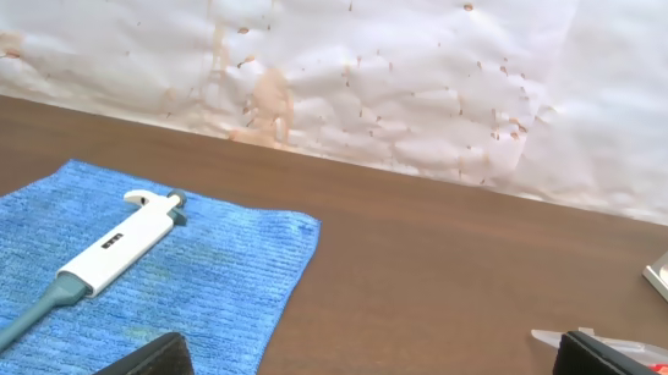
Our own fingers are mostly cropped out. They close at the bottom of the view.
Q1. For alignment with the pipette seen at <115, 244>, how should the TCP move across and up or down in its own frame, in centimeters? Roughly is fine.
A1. To center the pipette seen at <115, 244> on the tool axis, the gripper moves 21 centimeters left and 9 centimeters down.

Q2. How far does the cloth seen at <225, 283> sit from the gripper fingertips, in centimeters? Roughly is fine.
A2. My estimate: 27 centimeters.

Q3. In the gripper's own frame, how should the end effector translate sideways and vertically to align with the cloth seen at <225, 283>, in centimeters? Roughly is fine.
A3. To center the cloth seen at <225, 283> on the tool axis, the gripper moves 13 centimeters left and 13 centimeters down.

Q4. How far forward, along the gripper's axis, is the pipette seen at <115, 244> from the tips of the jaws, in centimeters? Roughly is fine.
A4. Close to 19 centimeters.

